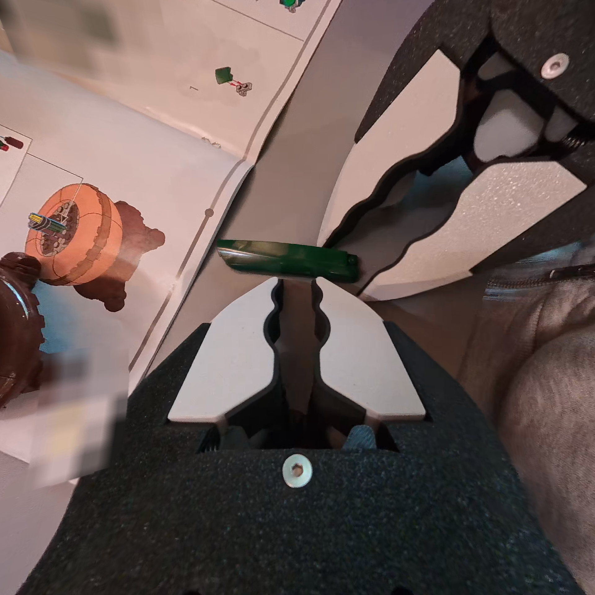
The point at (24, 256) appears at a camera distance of 12.7 centimeters.
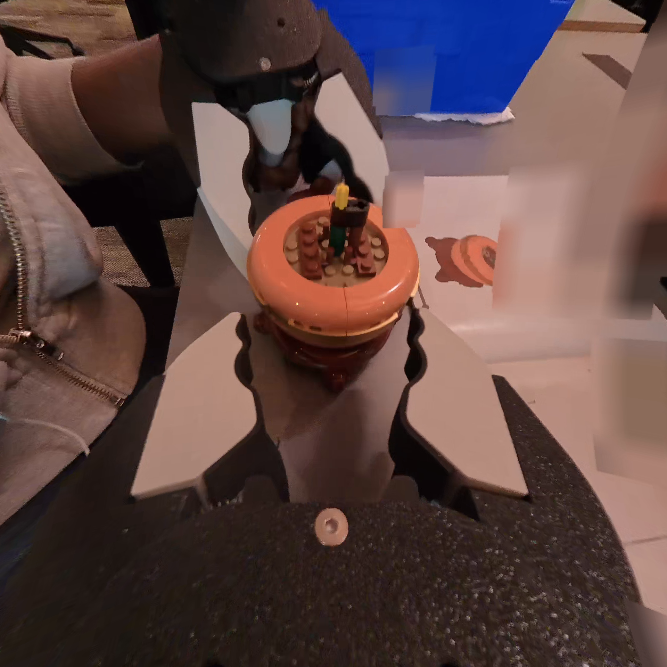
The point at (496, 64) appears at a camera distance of 29.3 centimeters.
